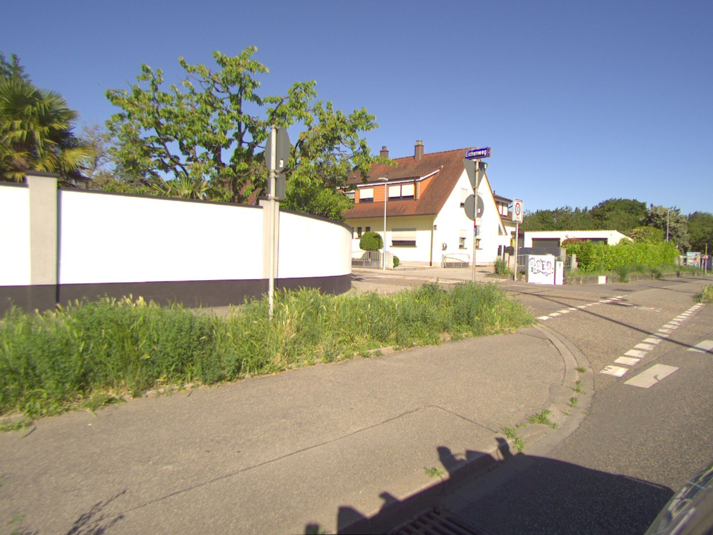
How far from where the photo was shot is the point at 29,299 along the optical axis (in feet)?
21.6

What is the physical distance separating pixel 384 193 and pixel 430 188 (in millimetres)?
3218

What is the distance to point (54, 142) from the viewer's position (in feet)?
35.3

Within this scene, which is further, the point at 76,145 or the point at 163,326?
the point at 76,145

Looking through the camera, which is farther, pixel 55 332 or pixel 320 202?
pixel 320 202

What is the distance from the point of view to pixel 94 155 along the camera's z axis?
10773 mm

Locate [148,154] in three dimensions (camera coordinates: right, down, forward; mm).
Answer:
(-5034, -2623, 10550)

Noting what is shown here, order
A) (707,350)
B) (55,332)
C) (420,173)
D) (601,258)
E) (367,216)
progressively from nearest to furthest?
(55,332)
(707,350)
(601,258)
(420,173)
(367,216)

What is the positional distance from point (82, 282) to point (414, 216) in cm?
2265

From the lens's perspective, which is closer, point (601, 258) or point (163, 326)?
point (163, 326)

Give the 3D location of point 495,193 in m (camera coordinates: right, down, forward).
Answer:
(11.02, -5.64, 35.24)

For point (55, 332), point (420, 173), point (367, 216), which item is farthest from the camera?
point (367, 216)

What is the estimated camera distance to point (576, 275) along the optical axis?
757 inches

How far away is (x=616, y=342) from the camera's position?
7.51 meters

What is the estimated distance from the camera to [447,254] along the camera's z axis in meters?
26.9

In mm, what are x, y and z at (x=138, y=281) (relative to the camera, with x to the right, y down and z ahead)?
(-3804, 238, 7642)

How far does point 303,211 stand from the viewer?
33.9 feet

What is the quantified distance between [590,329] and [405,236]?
2022 cm

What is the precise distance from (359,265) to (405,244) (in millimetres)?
5044

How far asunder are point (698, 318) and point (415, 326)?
788 centimetres

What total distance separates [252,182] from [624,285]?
15792mm

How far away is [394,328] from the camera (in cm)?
691

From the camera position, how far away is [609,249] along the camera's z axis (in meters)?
24.1
